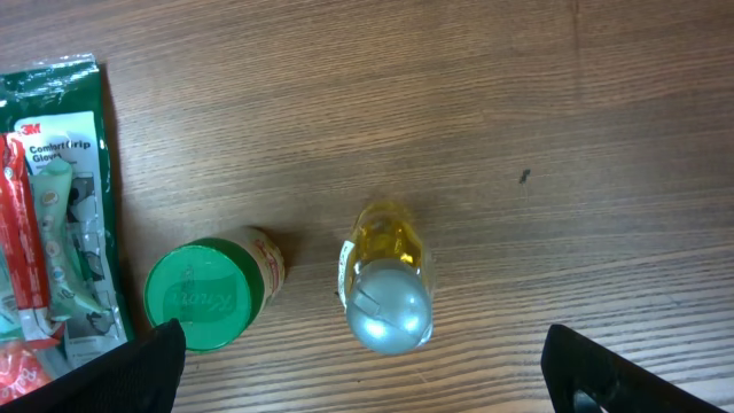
Tap the red packet at <18, 227> on its left side, camera view. Does the red packet at <18, 227> end up farther or closer, relative to the bottle at <385, 264>?
Answer:
closer
If the gripper were lined up over the green packet at <49, 92> but meant to reach the bottle at <385, 264>, which way should it shift in the image, right or left?
Answer:
right
With scissors working down from the picture's top, which of the green packet at <49, 92> or the bottle at <385, 264> do they reach first?
Answer:
the green packet
